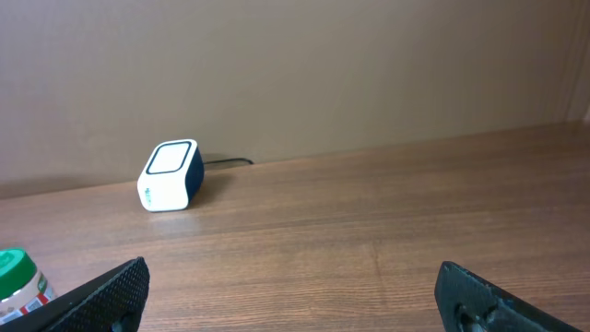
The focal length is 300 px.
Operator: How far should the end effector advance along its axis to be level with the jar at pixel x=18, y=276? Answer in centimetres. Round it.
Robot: Estimated 16 cm.
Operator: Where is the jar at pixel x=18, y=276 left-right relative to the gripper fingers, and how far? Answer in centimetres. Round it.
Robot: Should be 28 cm to the left.
